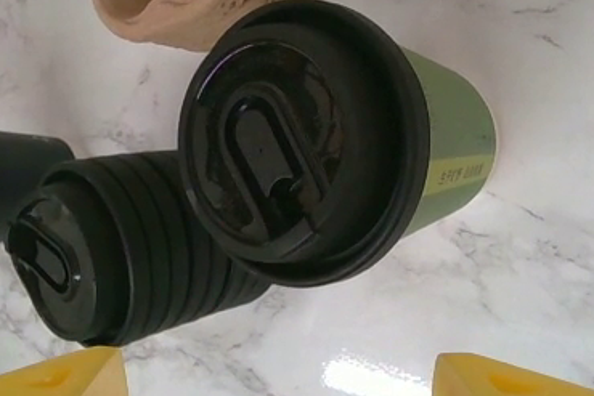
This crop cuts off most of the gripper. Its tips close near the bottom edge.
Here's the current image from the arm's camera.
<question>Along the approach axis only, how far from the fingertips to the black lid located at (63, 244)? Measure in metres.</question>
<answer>0.159 m</answer>
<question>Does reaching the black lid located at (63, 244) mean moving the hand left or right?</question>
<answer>left</answer>
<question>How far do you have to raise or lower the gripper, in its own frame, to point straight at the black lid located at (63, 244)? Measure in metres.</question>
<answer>0.085 m down</answer>
